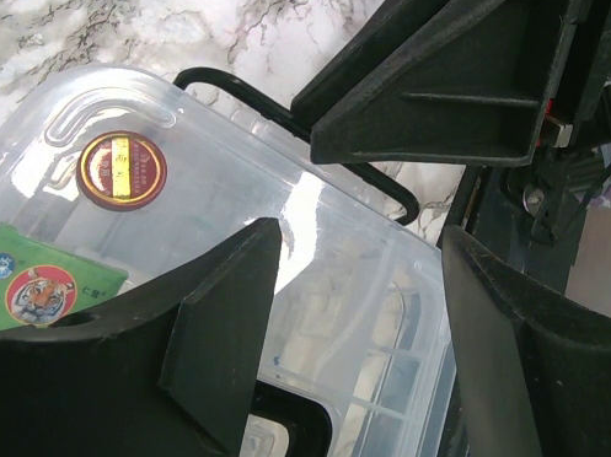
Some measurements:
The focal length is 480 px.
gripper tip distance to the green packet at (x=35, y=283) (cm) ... 8.6
